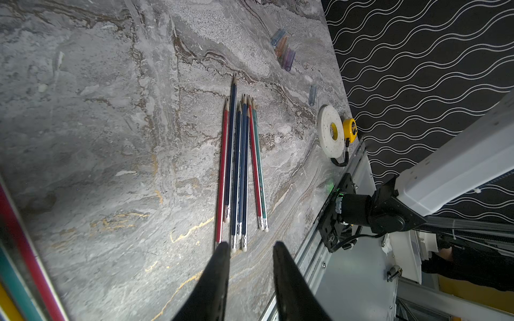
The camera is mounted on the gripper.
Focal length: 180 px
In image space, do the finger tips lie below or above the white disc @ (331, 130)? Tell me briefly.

In the photo, the finger tips are below the white disc @ (331, 130).

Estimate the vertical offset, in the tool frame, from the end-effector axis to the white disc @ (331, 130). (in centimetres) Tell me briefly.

Go 6.9 cm down.

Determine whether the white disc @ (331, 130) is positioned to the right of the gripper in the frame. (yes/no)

yes

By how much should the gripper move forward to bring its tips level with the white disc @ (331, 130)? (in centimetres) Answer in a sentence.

The axial distance from the jaws to the white disc @ (331, 130) is 35.8 cm.

